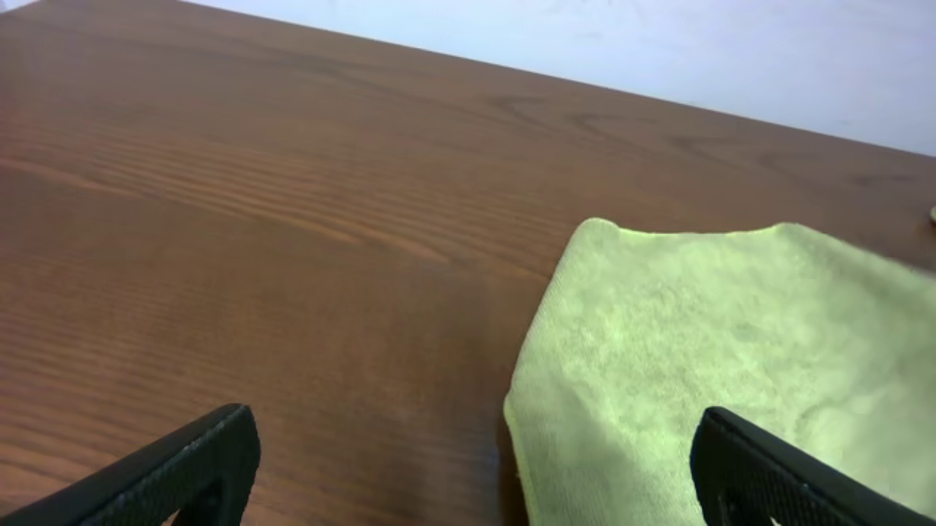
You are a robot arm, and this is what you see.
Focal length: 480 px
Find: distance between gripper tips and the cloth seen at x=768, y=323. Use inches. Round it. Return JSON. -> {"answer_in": 12}
